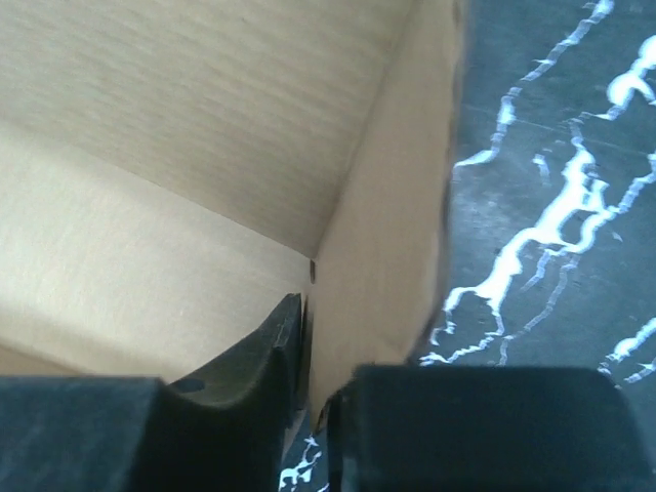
Which is the more faraway one, the spot at pixel (89, 247) or the spot at pixel (572, 203)?
The spot at pixel (89, 247)

Estimate the true distance between the spot at pixel (460, 138) and the spot at pixel (600, 55). Report lengths in millimeters. No need to be exact. Say it as you would aloud.
Fifty-three millimetres

What is the distance between the camera and the spot at pixel (460, 138)? Report lengths in millimeters. No need to be exact. Say it as you would aloud.
One hundred sixty millimetres

Depth estimate for the spot at pixel (175, 74), please. Report lengths in millimeters. No need to be exact. Say it as you would aloud.
One hundred seventy millimetres

Tell me how far into the scene the spot at pixel (625, 183) sits, measured from the camera. Report lengths in millimeters. No need to be exact. Say it as you would aloud.
One hundred fifty-two millimetres

Let me know the depth of the spot at pixel (305, 23). Report lengths in millimeters. No need to be exact. Say it as you would aloud.
One hundred sixty-one millimetres

Please report the distance between the lens and the spot at pixel (600, 55). Report lengths in millimeters. No need to be exact. Say it as you would aloud.
One hundred forty-eight millimetres

